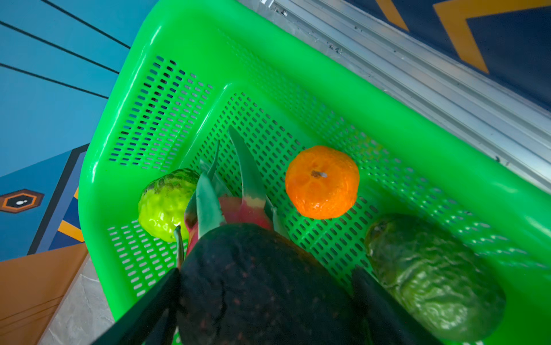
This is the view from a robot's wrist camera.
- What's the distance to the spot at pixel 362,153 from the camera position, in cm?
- Approx. 13.9cm
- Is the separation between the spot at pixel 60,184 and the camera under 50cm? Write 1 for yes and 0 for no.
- 1
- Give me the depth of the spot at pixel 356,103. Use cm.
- Approx. 9.9cm
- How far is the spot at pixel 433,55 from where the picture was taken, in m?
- Approx. 0.201m
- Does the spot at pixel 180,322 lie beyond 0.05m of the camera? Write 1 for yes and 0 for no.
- 1
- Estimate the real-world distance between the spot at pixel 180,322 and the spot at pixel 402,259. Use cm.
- Approx. 12.7cm
